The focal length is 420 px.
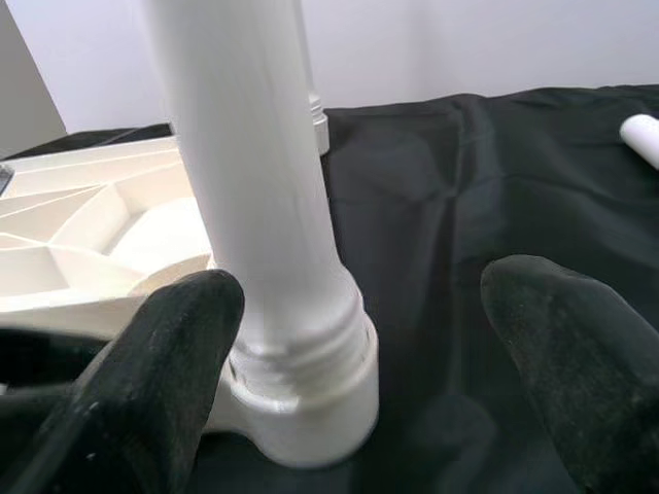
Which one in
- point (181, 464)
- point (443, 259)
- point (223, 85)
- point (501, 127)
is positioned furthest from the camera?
point (501, 127)

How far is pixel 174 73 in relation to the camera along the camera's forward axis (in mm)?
104

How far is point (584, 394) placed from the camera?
2.56 inches

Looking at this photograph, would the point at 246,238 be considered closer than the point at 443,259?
Yes

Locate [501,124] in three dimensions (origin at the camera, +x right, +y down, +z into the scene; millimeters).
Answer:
(185, -128, 450)

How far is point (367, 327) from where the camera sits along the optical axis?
0.514 feet

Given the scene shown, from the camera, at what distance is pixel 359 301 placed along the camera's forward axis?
150 millimetres

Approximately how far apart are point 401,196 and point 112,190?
0.809 ft

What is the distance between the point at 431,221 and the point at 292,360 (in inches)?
7.05

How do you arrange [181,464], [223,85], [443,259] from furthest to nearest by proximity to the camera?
[443,259]
[223,85]
[181,464]

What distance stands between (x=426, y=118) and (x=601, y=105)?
0.197 m

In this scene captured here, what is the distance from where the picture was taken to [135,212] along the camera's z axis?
1.194ft

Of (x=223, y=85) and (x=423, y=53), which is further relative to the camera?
(x=423, y=53)

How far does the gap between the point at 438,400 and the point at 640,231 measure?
0.176m

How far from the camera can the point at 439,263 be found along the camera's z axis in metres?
0.241

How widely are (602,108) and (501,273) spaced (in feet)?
1.589

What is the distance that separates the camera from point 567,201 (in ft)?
0.924

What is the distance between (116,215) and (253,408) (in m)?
0.263

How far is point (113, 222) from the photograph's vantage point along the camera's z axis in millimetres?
334

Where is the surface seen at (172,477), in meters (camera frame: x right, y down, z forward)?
(-0.025, 0.036, 0.063)

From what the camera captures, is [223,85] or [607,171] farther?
[607,171]

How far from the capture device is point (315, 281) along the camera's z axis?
5.24 inches

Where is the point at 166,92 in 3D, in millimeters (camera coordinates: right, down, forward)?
(-44, -40, 110)
